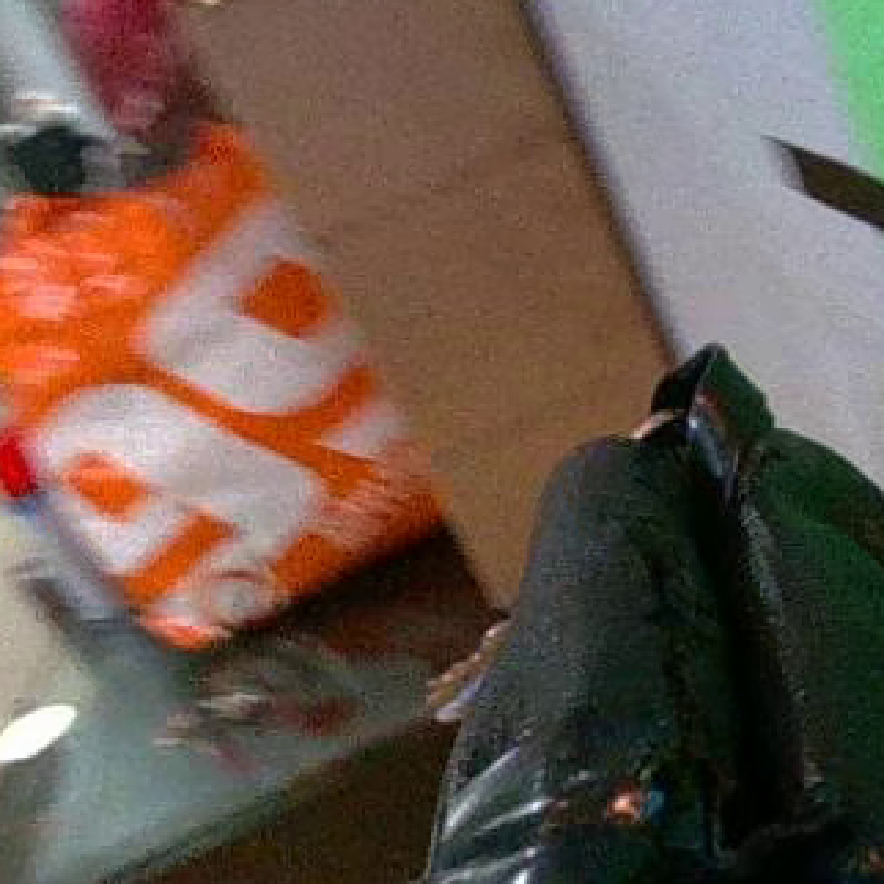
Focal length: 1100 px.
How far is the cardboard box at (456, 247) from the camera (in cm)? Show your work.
Physical span ≈ 15.6 cm
Endpoints: (346, 298), (601, 182)
Span in the image = √((601 - 346)² + (298 - 182)²) = 280 px
Distance = focal length × physical span / span in the image = 1100 × 15.6 / 280 = 61.3 cm
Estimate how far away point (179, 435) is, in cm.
76.2
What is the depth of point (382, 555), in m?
0.82
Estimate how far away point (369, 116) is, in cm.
58.2
